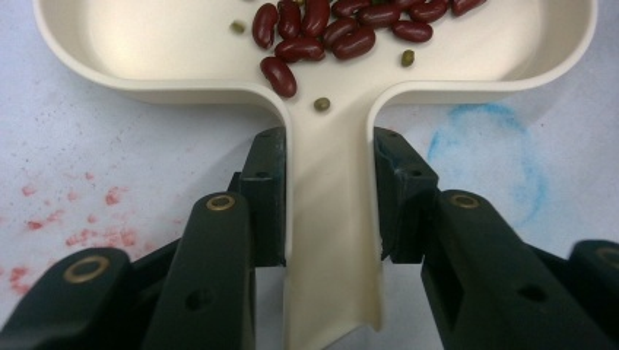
(1) Straight-line distance, the spot at pixel (43,156) to the cream dustpan near (332,241) in inches? A rough figure will do. Say it as you would aloud.
Solution: Four inches.
(2) Range to the cream dustpan near (332,241) in inches? A rough figure will do. Say it as you would aloud.
Solution: Four inches.
(3) How far does the spot at pixel (342,302) lie from the point of view of this shot in inches? A rough figure will do. Say it as you would aloud.
Solution: Four inches.
(4) Check whether the spot at pixel (600,66) lies at a greater depth than the spot at pixel (107,226). Write 1 for yes and 0 for no.
Solution: 1
(5) How far does the spot at pixel (43,156) lie from the point of view of this shot in inches? A rough figure will do. Say it as you would aloud.
Solution: Four inches.
(6) Which is farther out, the spot at pixel (257,37) or the spot at pixel (451,274)?
Solution: The spot at pixel (257,37).
(7) depth of the spot at pixel (367,146)
I need it in inches. A rough figure will do. Say it as you would aloud.
Solution: Four inches.
(8) What is the true 3D distance from the spot at pixel (600,66) to the spot at pixel (367,146) in inches? A rough figure will do. Say it as you would aloud.
Solution: Four inches.
